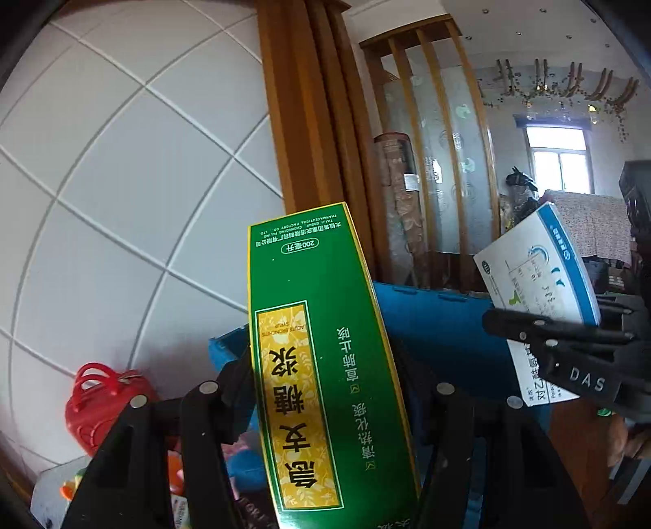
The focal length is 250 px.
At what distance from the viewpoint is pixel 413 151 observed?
129.9 centimetres

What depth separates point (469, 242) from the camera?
1323 mm

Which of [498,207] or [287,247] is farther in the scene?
[498,207]

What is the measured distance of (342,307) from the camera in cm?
9.6

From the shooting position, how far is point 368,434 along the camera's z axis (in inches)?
2.77

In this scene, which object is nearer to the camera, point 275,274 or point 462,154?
point 275,274

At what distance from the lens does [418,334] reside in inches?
21.61

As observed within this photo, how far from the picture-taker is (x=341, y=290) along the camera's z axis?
10.0 cm

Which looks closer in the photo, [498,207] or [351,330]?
[351,330]

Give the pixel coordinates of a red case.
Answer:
(101,402)

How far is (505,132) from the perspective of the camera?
8.137 ft

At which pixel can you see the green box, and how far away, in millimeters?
(321, 357), 86 millimeters

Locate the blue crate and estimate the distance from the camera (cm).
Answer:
(439, 329), 50.6 cm

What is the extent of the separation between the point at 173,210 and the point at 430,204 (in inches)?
52.69

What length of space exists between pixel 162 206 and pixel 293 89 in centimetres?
60.1

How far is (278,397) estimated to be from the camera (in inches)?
3.18

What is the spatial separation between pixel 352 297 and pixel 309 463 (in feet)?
0.212

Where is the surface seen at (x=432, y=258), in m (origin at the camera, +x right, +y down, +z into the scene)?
(0.686, -0.107, 1.492)

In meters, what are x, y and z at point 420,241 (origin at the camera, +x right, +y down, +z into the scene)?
(0.529, -0.184, 1.299)

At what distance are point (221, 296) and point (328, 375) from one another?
0.742 metres
